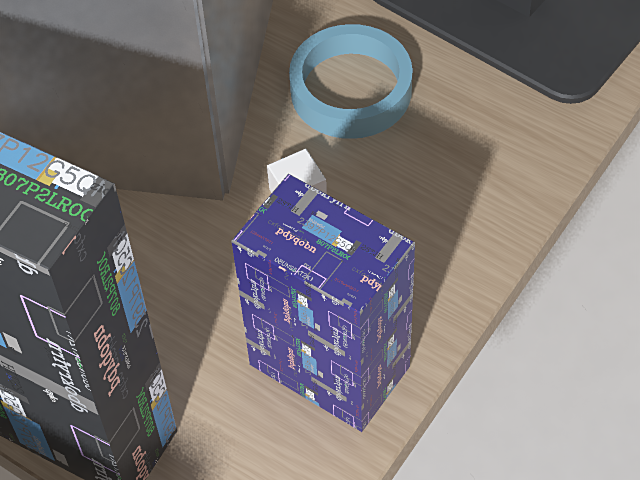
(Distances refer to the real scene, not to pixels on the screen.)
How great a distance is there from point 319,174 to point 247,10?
5.42 inches

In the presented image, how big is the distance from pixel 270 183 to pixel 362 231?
0.712 feet

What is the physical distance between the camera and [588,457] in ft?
6.037

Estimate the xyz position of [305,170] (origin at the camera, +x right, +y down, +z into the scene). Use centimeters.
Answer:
(-1.1, -5.1, 109.0)

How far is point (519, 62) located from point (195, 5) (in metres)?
0.329

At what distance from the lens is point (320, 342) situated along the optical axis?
93.8 cm

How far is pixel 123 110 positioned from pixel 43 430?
235mm

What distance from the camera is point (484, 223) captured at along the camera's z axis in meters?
1.098

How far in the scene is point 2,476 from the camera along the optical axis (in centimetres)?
185.0

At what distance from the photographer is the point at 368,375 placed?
0.953 m

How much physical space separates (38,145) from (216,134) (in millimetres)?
138

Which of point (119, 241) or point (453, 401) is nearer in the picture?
point (119, 241)

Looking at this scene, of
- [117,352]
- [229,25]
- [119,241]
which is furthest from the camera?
[229,25]

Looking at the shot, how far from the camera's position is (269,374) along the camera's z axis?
1029 millimetres

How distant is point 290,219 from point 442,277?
7.83 inches

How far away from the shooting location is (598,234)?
202.1cm

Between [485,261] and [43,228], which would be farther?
[485,261]

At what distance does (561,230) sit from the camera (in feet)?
3.669

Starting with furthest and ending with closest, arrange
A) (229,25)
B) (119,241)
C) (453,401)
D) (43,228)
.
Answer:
(453,401)
(229,25)
(119,241)
(43,228)

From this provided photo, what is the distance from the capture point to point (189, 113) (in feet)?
3.385

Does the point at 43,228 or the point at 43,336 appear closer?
the point at 43,228

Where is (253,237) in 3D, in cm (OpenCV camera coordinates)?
(-4.1, -0.2, 90.5)

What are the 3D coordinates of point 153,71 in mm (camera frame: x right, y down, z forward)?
(-113, -114, 998)
